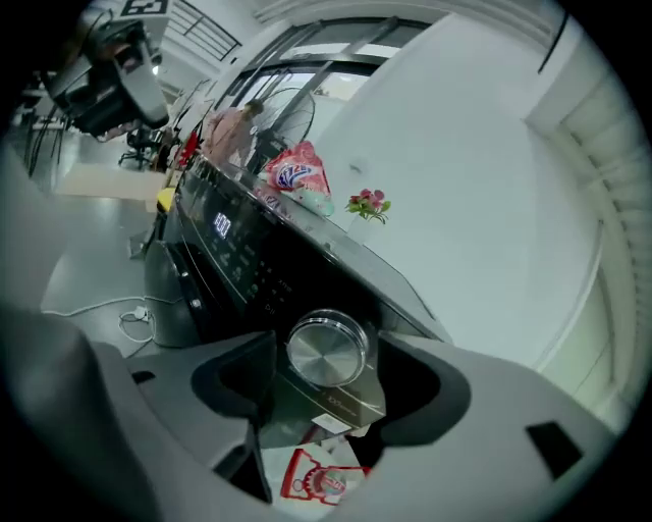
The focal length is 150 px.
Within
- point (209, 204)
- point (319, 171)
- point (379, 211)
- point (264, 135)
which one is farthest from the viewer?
point (264, 135)

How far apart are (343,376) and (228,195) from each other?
0.222 meters

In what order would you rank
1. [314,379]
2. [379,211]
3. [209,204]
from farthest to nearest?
[379,211], [209,204], [314,379]

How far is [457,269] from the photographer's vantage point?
0.701 m

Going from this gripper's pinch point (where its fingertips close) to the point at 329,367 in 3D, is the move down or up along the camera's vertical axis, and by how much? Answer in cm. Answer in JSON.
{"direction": "down", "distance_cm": 3.2}

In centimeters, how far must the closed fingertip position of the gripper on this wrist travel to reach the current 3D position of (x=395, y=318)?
6.2

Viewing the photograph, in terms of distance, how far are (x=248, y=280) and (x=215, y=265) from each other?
6.0cm

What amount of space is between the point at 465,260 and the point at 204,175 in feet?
3.598

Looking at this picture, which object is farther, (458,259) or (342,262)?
(458,259)

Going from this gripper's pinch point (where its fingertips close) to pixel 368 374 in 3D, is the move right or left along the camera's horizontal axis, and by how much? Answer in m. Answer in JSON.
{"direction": "right", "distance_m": 0.045}

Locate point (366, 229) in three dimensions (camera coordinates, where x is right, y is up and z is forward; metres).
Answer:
(0.112, 0.077, 0.408)

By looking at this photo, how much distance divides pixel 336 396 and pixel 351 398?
0.050 feet

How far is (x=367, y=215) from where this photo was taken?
39.7 centimetres

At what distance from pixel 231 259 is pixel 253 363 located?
0.125 m

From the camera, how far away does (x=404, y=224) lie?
0.798 meters

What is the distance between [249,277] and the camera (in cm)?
14.6

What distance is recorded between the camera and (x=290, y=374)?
0.137 meters

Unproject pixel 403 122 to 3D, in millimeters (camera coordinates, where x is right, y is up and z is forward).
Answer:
(511, 879, 742)

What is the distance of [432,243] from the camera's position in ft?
2.457

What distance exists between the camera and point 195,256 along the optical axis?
0.186 metres

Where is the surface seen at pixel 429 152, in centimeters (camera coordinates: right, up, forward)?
(62.3, 63.3, 71.0)

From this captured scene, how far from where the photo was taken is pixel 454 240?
70.2 centimetres

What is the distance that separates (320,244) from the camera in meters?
0.128

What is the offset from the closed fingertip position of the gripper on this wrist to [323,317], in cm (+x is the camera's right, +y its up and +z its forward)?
(0.6, 0.7, 0.8)

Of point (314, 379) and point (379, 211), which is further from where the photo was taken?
point (379, 211)

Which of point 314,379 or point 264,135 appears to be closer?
point 314,379

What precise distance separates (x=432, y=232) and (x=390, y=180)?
1.253ft
